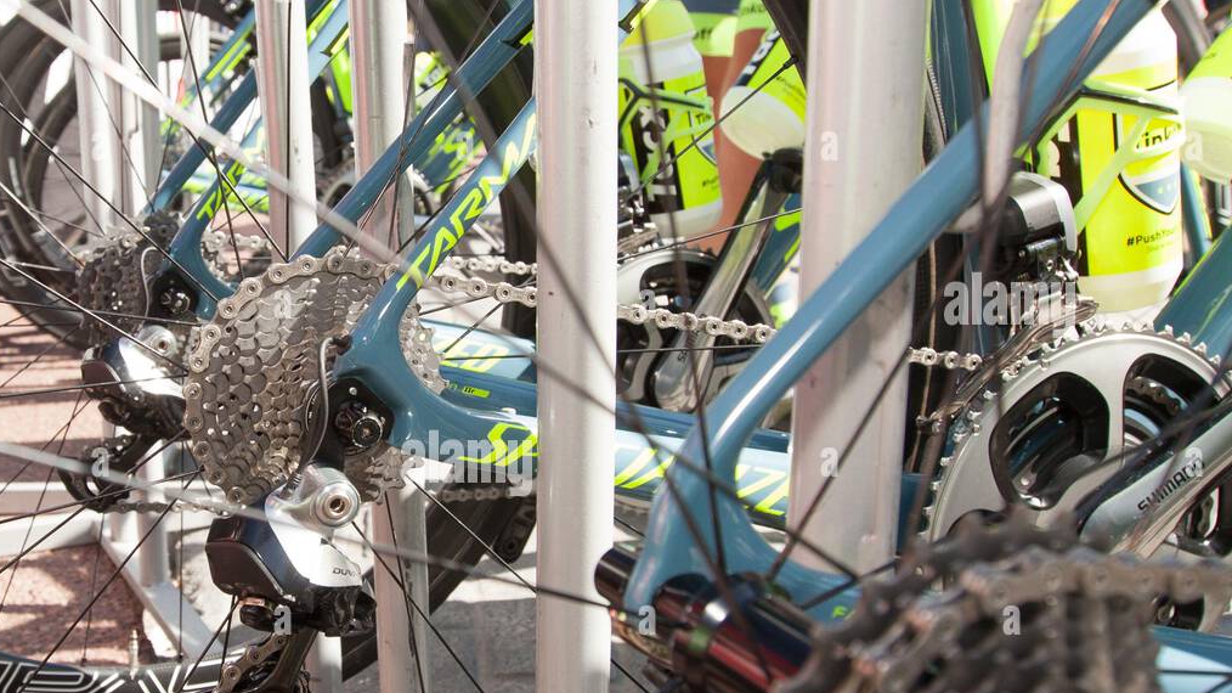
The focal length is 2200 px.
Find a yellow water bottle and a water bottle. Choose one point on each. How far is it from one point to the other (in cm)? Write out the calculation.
Yellow water bottle: at (671, 120), depth ≈ 187.5 cm
Water bottle: at (1115, 142), depth ≈ 132.8 cm
Difference across the image ≈ 24.6 cm
Depth difference = 187.5 − 132.8 = 54.7 cm
Straight-line distance = √(difference across the image² + depth difference²) = √(24.6² + 54.7²) = 60.0 cm
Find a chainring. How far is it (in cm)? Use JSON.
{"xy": [1086, 439], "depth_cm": 120.8}
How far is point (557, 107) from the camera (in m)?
0.96
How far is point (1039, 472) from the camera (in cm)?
121.0
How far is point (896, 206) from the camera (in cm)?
91.9
